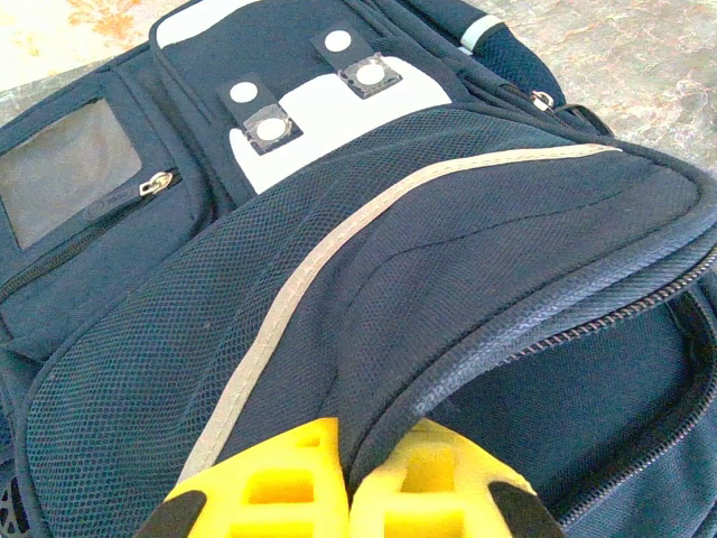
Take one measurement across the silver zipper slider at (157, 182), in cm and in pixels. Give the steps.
Real size ≈ 1.9 cm
Endpoints: (139, 192), (172, 175)
Size in pixels = √((172 - 139)² + (192 - 175)²) = 37 px
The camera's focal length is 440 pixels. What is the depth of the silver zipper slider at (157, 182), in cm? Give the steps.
Depth = focal length · real size / size in pixels = 440 · 1.9 / 37 = 22.6 cm
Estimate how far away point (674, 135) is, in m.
0.29
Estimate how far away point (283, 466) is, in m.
0.07
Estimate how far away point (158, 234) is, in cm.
21.3
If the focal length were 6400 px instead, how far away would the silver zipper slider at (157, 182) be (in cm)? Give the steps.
Depth = focal length · real size / size in pixels = 6400 · 1.9 / 37 = 328.6 cm
